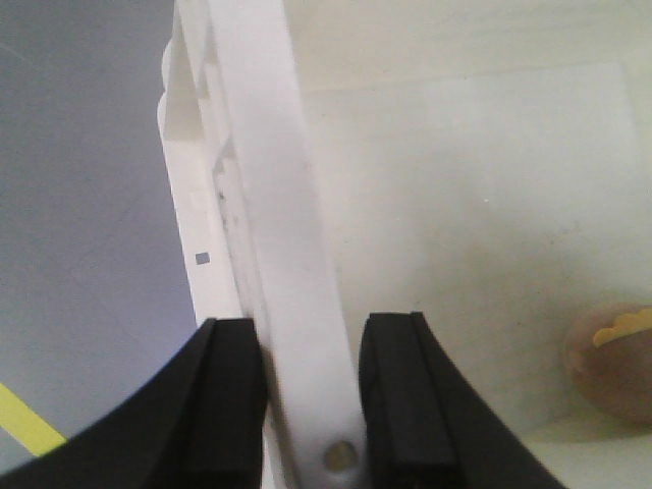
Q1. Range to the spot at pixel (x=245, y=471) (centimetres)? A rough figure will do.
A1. From the viewpoint of this photo, the spot at pixel (x=245, y=471) is 7 centimetres away.

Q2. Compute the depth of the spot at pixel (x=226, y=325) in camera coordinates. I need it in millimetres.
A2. Relative to the camera, the spot at pixel (x=226, y=325) sits at a depth of 105 millimetres.

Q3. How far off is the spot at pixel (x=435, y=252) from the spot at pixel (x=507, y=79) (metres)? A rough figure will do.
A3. The vector from the spot at pixel (x=507, y=79) to the spot at pixel (x=435, y=252) has a length of 0.15 metres.

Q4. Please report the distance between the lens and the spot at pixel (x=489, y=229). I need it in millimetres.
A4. From the viewpoint of this photo, the spot at pixel (x=489, y=229) is 373 millimetres away.

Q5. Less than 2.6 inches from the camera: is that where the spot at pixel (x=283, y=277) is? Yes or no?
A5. no

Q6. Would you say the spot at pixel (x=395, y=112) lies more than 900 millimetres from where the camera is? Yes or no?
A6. no

